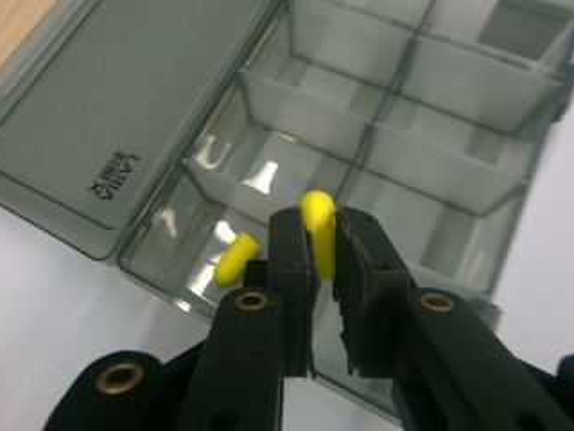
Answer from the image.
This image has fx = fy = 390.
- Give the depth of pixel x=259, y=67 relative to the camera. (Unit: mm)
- Looks like 202 mm.
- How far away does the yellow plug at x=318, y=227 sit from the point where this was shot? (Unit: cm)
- I'd say 9 cm.
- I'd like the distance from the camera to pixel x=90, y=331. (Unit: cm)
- 18 cm, roughly.
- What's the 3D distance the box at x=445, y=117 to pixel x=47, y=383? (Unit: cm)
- About 23 cm.
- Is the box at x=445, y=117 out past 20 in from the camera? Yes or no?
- no
